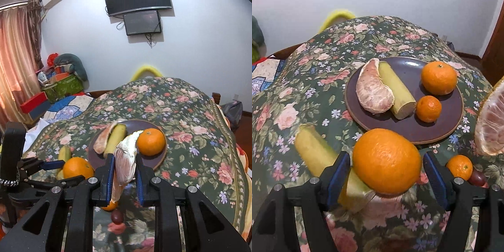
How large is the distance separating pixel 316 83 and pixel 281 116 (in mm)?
96

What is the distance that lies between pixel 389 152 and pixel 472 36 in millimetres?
2236

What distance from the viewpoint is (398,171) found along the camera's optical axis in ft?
0.322

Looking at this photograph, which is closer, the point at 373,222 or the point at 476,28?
the point at 373,222

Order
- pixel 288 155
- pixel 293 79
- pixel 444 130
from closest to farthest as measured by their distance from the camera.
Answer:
pixel 288 155 → pixel 444 130 → pixel 293 79

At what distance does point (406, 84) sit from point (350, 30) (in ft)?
1.242

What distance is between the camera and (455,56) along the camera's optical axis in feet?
1.348

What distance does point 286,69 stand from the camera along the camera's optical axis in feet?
1.242

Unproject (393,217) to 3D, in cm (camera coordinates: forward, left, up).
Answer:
(11.4, -1.4, -9.2)

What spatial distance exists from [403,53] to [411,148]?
315 mm

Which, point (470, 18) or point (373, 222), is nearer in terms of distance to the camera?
point (373, 222)

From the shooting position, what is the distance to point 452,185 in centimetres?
6.8

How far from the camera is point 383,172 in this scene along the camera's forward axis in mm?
98

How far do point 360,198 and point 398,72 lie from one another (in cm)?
22.7

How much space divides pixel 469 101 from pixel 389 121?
0.167 m

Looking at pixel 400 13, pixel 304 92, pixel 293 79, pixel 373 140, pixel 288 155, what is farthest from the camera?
pixel 400 13

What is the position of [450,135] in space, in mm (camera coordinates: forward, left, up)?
(173, -101, -14)

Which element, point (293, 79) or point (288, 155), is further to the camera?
point (293, 79)

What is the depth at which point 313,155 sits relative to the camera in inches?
4.91

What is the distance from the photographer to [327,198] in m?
0.066

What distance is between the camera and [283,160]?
138 millimetres

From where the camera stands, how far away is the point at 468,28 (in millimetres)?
1184

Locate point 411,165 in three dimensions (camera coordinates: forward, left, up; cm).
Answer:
(10.2, -2.6, -3.1)
